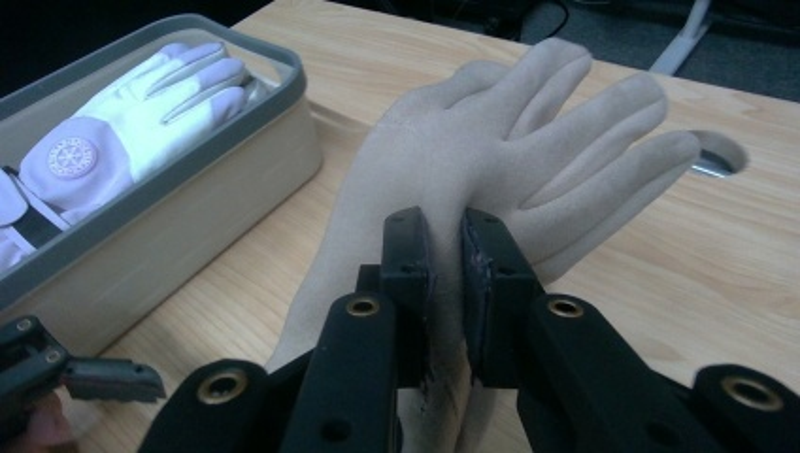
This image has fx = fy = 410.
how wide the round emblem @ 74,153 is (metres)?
0.030 m.

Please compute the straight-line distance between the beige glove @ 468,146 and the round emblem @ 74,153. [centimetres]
28.2 cm.

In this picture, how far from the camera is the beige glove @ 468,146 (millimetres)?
115 mm.

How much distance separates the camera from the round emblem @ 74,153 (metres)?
0.269 m.

